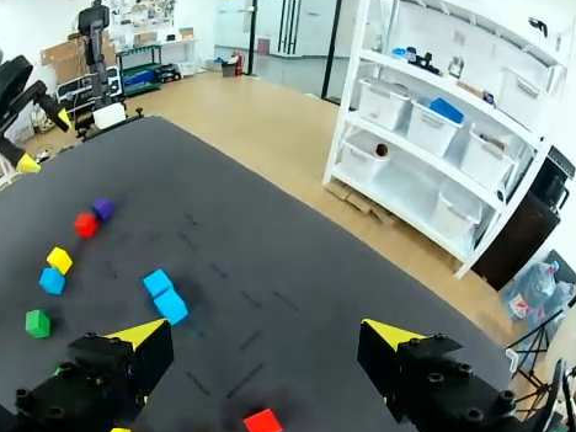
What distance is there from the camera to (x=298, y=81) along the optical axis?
3.43 meters

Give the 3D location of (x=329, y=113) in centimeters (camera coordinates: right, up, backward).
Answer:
(49.9, 122.6, -292.8)

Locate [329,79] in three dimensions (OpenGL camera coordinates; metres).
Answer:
(0.557, 1.811, -3.079)

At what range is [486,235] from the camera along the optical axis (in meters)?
1.17

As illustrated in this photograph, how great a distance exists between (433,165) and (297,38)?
9.557ft

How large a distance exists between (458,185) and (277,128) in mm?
1696

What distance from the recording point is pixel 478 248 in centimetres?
121.7

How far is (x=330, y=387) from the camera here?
26.0 centimetres

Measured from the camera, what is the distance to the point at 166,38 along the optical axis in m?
3.18

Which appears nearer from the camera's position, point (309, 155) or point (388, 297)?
point (388, 297)

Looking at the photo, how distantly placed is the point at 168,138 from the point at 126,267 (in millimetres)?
430

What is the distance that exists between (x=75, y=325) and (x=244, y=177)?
1.390 ft

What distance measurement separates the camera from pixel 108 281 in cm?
31.6

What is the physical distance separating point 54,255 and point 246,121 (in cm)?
242.9

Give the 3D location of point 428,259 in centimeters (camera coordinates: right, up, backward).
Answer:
(87.8, -25.4, -143.5)

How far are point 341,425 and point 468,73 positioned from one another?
181.3 cm

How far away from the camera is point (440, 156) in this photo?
119.5 centimetres

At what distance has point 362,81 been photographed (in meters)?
1.28

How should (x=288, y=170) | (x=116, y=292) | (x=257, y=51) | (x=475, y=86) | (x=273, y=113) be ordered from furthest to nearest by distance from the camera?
(x=257, y=51), (x=273, y=113), (x=288, y=170), (x=475, y=86), (x=116, y=292)

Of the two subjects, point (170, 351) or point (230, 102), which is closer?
point (170, 351)

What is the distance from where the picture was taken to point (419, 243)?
5.010ft

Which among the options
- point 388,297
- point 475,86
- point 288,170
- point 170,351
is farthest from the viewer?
point 288,170

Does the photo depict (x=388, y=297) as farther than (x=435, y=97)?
No
